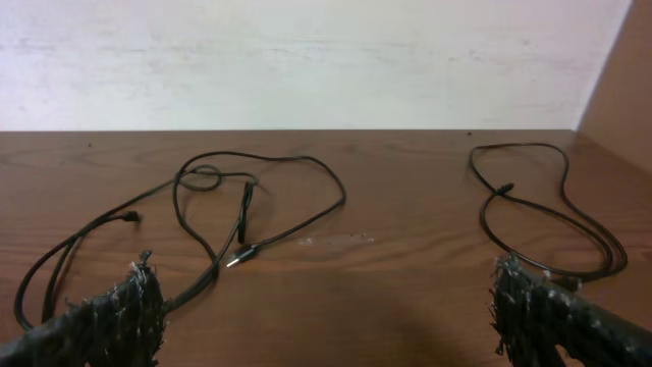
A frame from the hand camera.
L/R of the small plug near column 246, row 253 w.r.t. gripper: left
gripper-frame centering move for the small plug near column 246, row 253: left by 3.1 in; down by 5.3 in
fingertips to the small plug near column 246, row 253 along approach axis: 8.0 in
